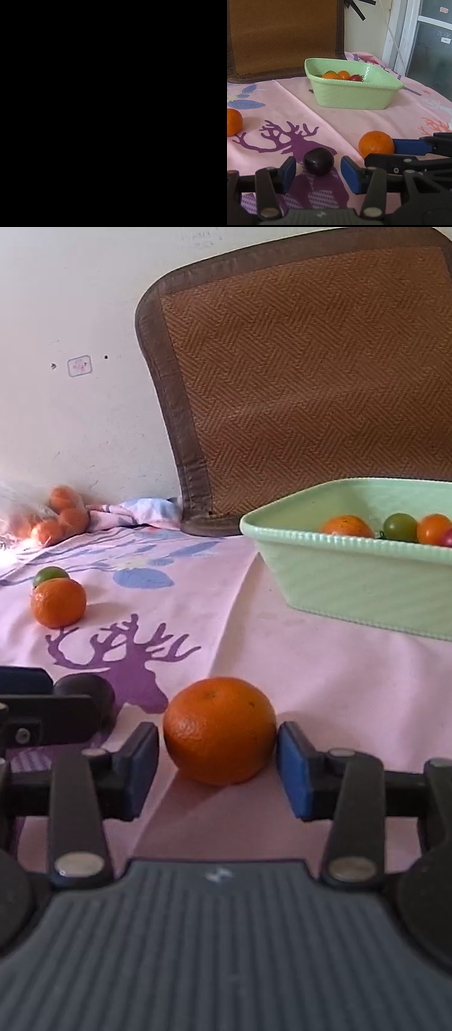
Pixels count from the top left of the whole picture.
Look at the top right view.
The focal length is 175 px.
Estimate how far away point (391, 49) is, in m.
0.65
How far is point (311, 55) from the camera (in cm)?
50.7
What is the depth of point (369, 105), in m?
0.29
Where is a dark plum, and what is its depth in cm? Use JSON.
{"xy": [318, 161], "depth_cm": 15.1}
